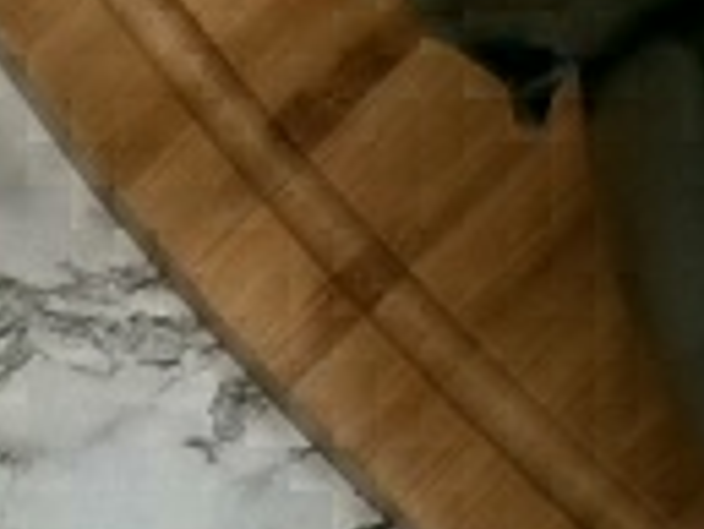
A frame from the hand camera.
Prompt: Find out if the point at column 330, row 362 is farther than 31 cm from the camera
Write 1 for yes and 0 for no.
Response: 0

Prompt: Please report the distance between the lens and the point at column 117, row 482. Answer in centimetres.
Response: About 24.5 cm.

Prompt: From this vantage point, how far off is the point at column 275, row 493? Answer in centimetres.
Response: About 24.7 cm.

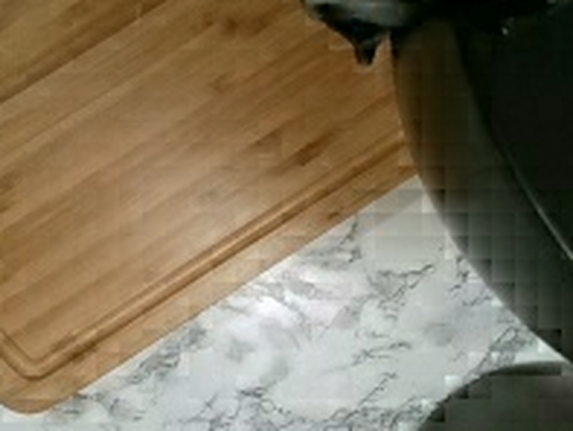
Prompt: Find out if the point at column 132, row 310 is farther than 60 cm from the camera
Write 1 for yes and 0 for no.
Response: 0

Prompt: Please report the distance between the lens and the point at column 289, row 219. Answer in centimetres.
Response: About 44.0 cm.

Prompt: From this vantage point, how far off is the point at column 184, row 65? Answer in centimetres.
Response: About 43.2 cm.

